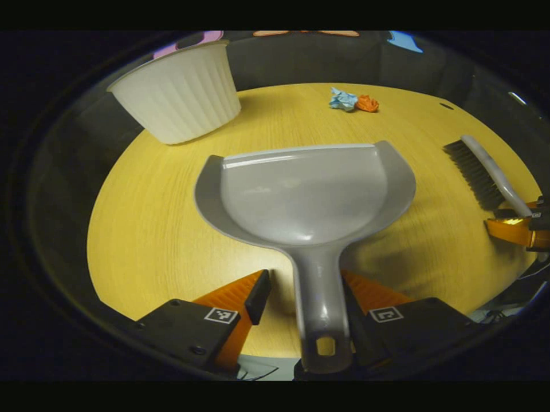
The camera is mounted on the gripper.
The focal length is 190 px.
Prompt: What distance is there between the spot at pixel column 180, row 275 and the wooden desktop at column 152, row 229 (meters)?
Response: 0.094 m

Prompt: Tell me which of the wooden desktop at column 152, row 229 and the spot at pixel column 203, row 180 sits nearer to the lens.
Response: the spot at pixel column 203, row 180

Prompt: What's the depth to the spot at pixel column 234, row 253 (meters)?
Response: 0.176 m

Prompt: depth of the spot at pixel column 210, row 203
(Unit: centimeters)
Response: 16.9 cm

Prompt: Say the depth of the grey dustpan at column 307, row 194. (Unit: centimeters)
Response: 17.9 cm

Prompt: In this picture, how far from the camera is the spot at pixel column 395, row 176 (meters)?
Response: 0.153 m

